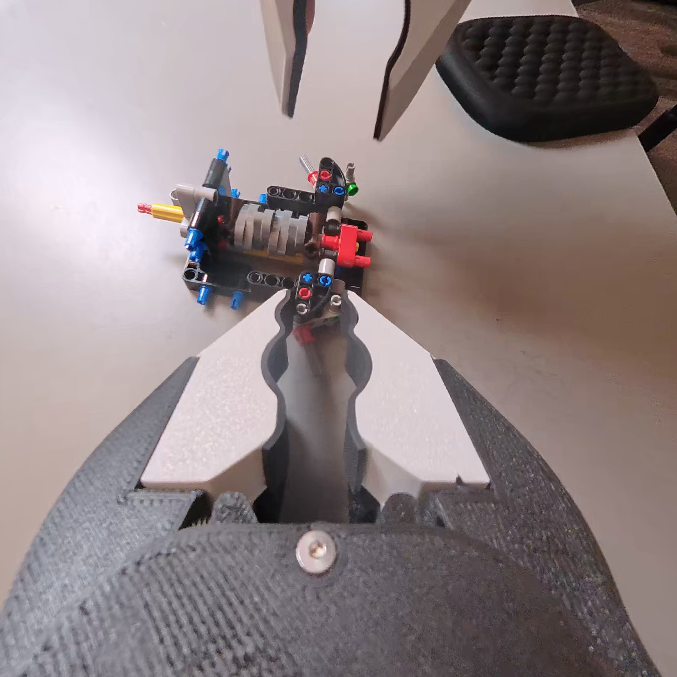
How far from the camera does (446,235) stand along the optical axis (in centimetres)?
20.7

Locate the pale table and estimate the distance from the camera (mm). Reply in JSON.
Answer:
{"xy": [53, 103], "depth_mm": 183}

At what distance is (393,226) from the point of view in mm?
201

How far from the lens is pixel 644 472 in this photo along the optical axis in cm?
17.6

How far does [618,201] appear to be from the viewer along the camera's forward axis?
0.25 metres

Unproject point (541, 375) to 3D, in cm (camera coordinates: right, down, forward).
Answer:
(10.7, 1.9, 18.4)

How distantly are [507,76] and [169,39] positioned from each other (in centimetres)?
24.9

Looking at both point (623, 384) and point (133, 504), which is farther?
point (623, 384)

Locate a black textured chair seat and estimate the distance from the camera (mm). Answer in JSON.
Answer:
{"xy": [547, 77], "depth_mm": 255}

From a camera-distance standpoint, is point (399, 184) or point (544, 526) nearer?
point (544, 526)

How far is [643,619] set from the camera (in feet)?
0.50

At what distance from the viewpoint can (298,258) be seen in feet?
0.53

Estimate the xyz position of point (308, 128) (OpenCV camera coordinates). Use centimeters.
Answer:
(-2.1, -14.2, 21.7)

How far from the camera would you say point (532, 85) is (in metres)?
0.25

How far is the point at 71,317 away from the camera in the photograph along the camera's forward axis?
5.68 inches

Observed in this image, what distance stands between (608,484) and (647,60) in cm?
294.9

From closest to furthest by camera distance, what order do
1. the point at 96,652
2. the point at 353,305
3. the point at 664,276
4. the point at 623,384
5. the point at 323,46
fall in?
the point at 96,652, the point at 353,305, the point at 623,384, the point at 664,276, the point at 323,46

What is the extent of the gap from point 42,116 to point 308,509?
0.26 meters

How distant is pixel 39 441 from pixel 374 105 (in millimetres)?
281
